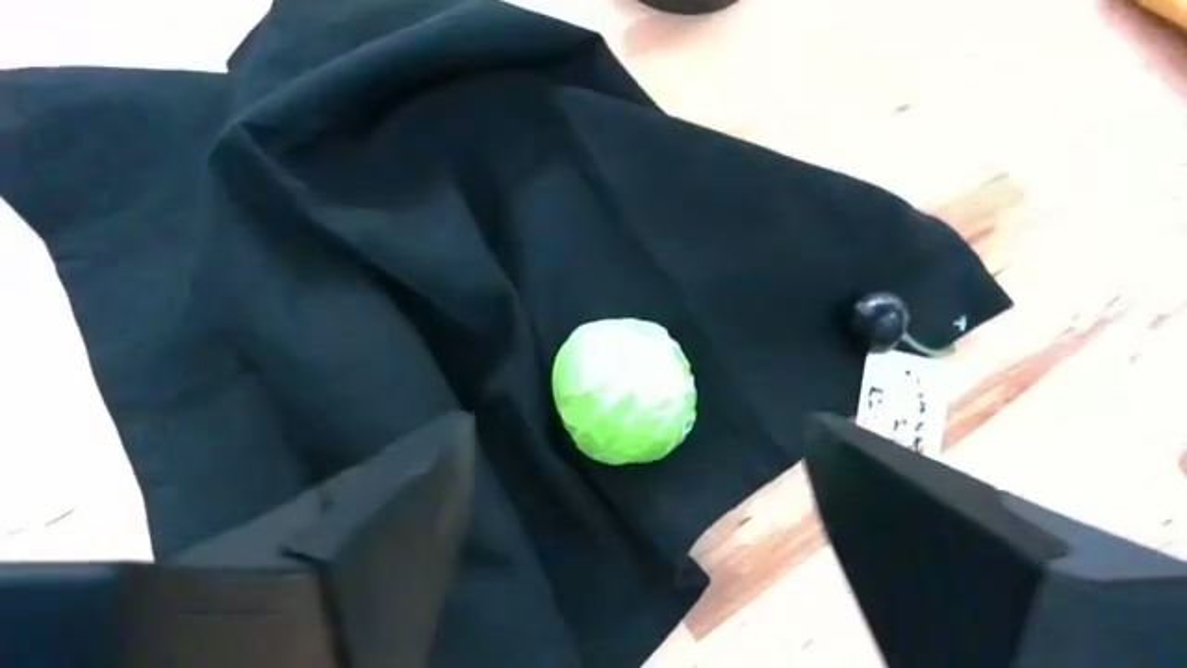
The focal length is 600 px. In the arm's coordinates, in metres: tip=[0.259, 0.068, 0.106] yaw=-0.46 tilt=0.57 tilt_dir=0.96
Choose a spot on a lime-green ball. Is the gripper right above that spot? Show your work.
Lime-green ball: at (624, 386)
Spot straight below the gripper: (606, 454)
Offset right in the image: about 0.004 m
Offset up in the image: about 0.021 m
Image right, in the arm's axes = (cos(yaw), sin(yaw)) = (cos(-0.46), sin(-0.46)) = (0.896, -0.444)
Image up, in the arm's axes = (-sin(yaw), cos(yaw)) = (0.444, 0.896)
Move = offset right * image right + offset up * image up = 0.004 * (0.896, -0.444) + 0.021 * (0.444, 0.896) = (0.013, 0.017) m
Goal = tip + move = (0.259, 0.068) + (0.013, 0.017) = (0.272, 0.085) m
Length of the move = sqrt(0.013^2 + 0.017^2) = 0.021 m
Lined up (within 0.02 m)? 0.021 >= 0.02, so no
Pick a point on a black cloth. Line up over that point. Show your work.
Black cloth: at (344, 221)
Spot straight below the gripper: (606, 454)
Offset right in the image: about -0.083 m
Offset up in the image: about 0.071 m
Image right, in the arm's axes = (cos(yaw), sin(yaw)) = (cos(-0.46), sin(-0.46)) = (0.896, -0.444)
Image up, in the arm's axes = (-sin(yaw), cos(yaw)) = (0.444, 0.896)
Move = offset right * image right + offset up * image up = -0.083 * (0.896, -0.444) + 0.071 * (0.444, 0.896) = (-0.043, 0.100) m
Goal = tip + move = (0.259, 0.068) + (-0.043, 0.100) = (0.216, 0.168) m
Length of the move = sqrt((-0.043)^2 + 0.100^2) = 0.109 m
Lined up before the move (within 0.02 m)? 0.109 >= 0.02, so no
